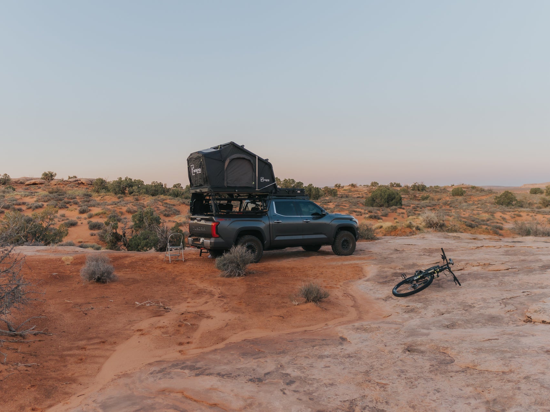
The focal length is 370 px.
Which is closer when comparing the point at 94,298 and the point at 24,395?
the point at 24,395

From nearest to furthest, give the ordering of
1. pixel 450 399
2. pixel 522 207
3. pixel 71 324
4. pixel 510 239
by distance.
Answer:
pixel 450 399 → pixel 71 324 → pixel 510 239 → pixel 522 207

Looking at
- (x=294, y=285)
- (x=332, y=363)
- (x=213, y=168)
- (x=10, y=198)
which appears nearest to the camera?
(x=332, y=363)

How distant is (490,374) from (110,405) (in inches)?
145

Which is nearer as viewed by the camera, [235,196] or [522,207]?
[235,196]

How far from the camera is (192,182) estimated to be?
11782mm

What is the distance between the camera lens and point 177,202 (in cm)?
3568

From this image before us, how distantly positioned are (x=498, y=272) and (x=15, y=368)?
9472 mm

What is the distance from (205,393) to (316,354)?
1.57m

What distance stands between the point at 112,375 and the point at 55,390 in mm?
582

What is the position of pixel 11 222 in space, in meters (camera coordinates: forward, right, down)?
(4.81, -3.47, 0.22)

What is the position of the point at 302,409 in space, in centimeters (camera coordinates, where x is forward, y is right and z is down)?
(328, 24, 179)

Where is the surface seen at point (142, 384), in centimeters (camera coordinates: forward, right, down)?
(395, -142, 191)

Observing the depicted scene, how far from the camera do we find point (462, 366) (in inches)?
157

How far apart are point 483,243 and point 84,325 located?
46.2 feet

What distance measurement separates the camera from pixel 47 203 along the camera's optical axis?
31.5 m

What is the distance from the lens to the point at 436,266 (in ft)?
26.8

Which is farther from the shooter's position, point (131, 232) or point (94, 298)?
point (131, 232)

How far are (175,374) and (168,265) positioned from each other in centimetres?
729

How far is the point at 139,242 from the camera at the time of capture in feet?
50.5

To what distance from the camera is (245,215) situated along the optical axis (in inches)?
436

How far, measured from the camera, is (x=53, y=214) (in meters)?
25.3

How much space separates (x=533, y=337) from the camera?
465cm
